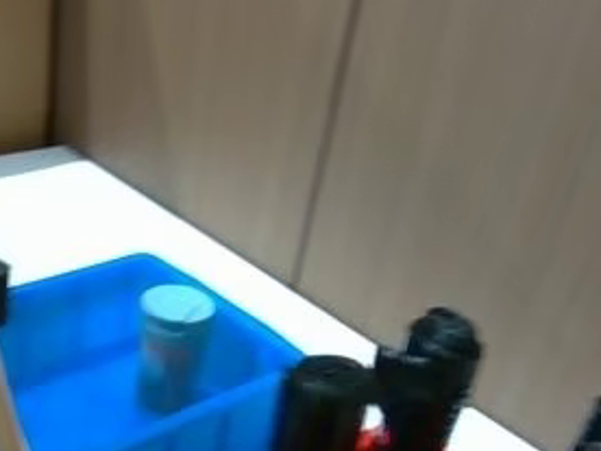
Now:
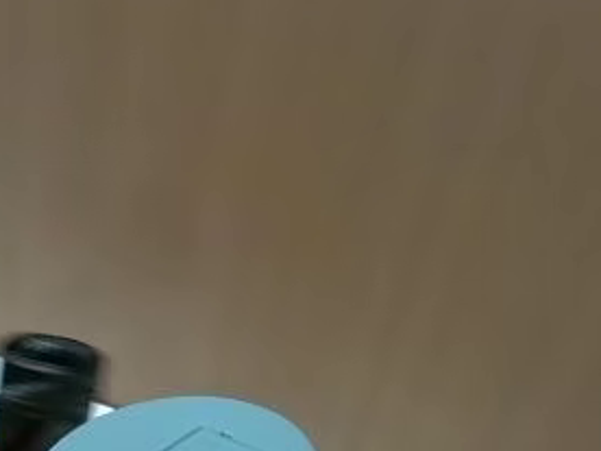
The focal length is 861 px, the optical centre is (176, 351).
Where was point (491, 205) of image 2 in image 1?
out of view
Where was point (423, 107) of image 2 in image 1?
out of view
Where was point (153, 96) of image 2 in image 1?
out of view
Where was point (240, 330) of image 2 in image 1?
out of view
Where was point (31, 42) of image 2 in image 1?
out of view
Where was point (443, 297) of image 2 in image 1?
out of view
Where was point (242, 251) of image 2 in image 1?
out of view
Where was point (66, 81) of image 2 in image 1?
out of view
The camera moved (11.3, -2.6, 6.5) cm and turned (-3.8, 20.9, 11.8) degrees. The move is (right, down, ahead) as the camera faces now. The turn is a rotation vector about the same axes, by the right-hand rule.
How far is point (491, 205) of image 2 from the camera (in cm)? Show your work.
Same point in image 1: out of view, so can't triangulate
Depth ≈ 42.5 cm
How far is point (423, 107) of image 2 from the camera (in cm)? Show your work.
Same point in image 1: out of view, so can't triangulate
Depth ≈ 41.9 cm
